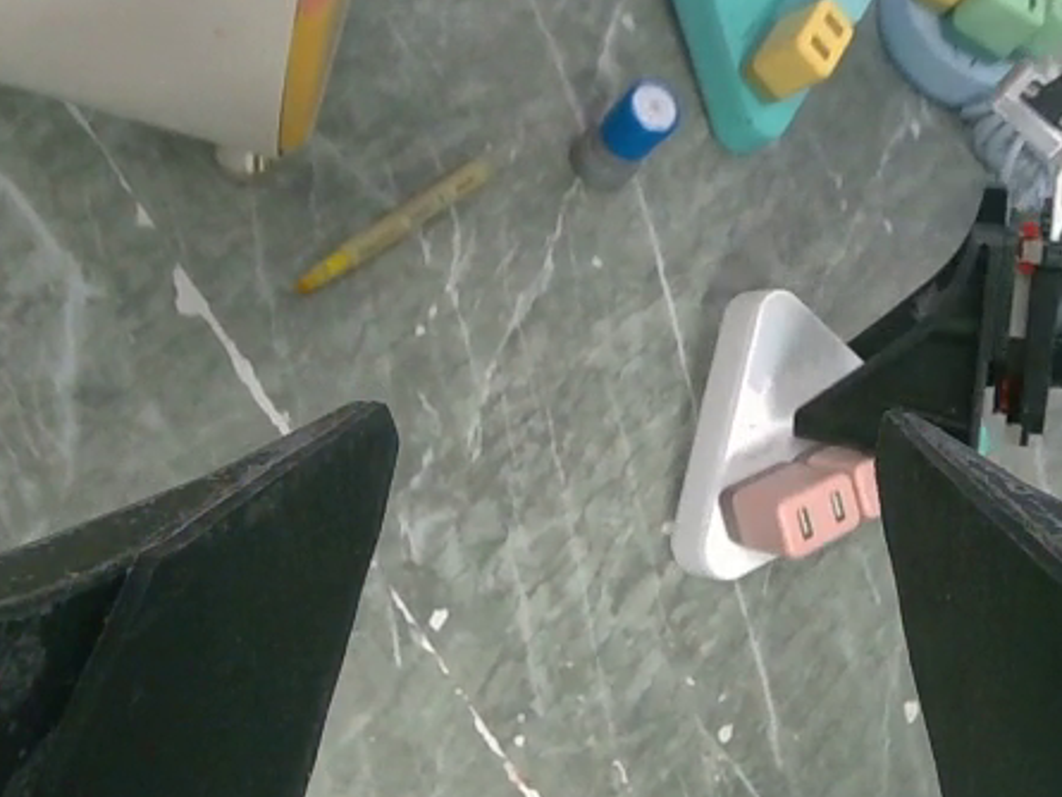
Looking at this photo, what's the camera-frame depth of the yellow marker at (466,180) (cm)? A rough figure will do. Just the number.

42

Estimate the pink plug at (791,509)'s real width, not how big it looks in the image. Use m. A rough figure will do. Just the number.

0.04

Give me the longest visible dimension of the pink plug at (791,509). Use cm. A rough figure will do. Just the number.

6

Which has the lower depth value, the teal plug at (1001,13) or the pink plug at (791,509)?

pink plug

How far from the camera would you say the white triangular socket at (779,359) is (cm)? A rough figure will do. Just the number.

44

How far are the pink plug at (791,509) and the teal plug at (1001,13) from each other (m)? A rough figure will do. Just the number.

0.33

